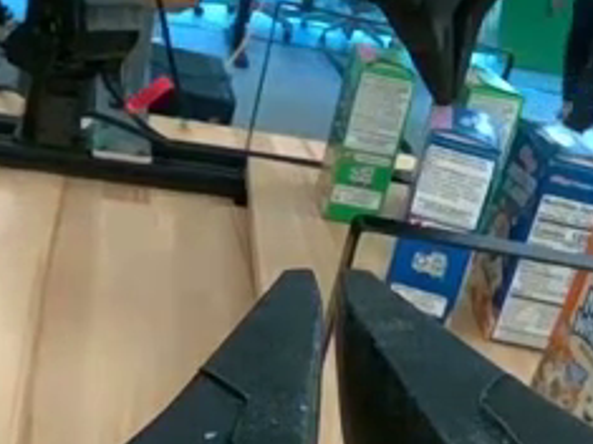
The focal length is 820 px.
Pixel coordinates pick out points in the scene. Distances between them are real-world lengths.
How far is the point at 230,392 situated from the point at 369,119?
525mm

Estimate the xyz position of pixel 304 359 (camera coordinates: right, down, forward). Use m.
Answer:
(0.001, 0.013, 0.079)

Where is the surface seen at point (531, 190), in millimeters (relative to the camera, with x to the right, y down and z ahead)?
(136, -19, 487)

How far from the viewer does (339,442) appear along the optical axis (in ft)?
1.296

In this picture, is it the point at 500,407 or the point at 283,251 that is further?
the point at 283,251

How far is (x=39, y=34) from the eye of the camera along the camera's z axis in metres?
0.643

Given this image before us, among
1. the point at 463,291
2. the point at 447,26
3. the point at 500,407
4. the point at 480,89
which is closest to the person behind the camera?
the point at 500,407

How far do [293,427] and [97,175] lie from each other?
65.3 cm

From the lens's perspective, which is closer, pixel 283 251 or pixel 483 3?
pixel 483 3

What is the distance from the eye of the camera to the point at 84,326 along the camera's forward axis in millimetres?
504

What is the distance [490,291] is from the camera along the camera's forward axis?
51.7 cm

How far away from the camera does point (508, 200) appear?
51.9 cm

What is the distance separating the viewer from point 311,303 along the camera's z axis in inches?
3.69

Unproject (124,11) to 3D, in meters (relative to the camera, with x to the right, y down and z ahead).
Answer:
(-0.137, -0.168, 0.645)

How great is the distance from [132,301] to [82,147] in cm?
21.1

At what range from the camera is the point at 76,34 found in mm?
627

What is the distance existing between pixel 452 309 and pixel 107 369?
20.4 centimetres

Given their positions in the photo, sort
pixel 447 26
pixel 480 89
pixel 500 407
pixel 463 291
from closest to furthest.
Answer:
pixel 500 407 < pixel 447 26 < pixel 463 291 < pixel 480 89

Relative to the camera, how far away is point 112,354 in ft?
1.590

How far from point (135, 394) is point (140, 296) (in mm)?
104

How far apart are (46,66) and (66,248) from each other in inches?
6.50

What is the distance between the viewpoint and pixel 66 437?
1.363 ft
